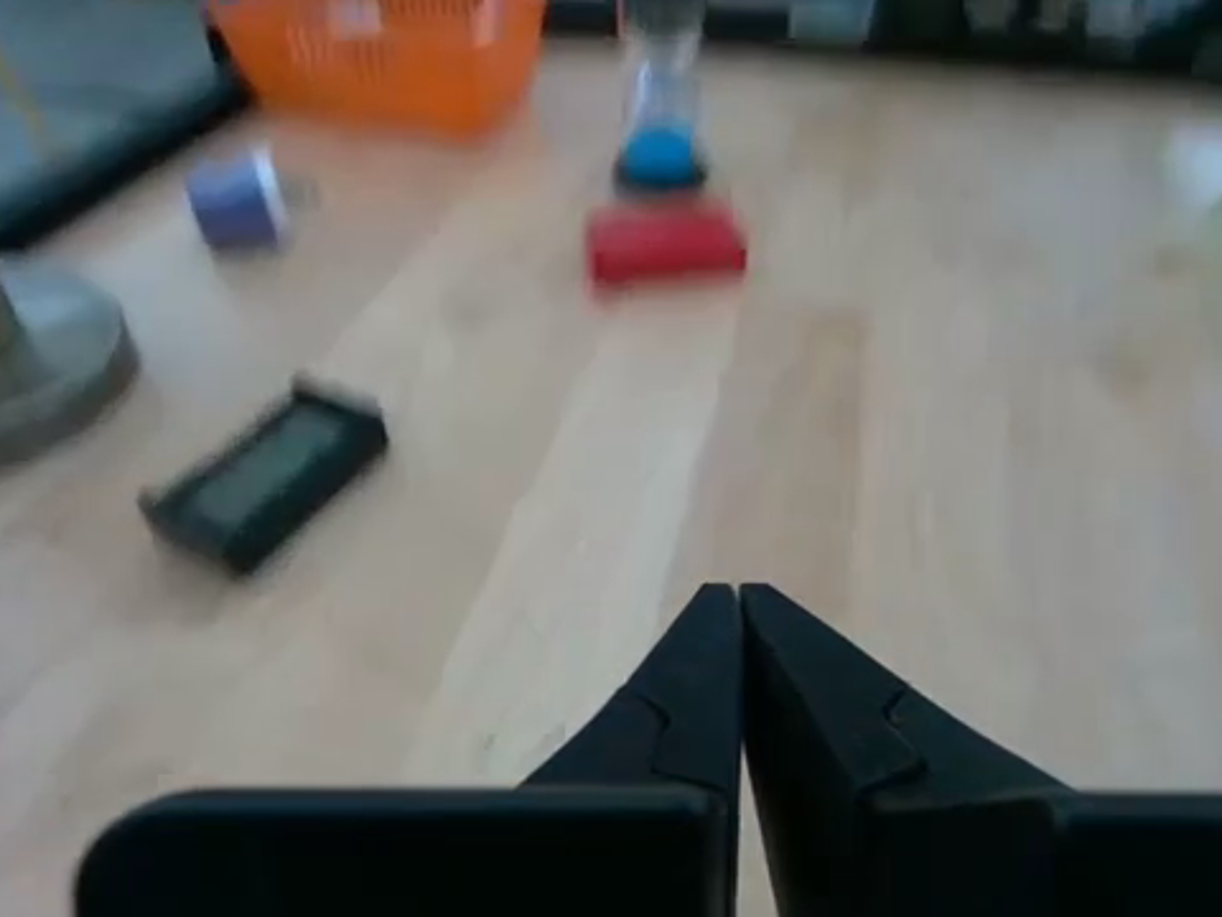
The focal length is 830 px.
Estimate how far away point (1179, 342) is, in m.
0.299
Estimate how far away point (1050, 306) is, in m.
0.315
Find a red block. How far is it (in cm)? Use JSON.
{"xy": [673, 240], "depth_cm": 32.1}
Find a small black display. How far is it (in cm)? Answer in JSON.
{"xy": [248, 497], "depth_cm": 22.6}
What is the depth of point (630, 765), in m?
0.061
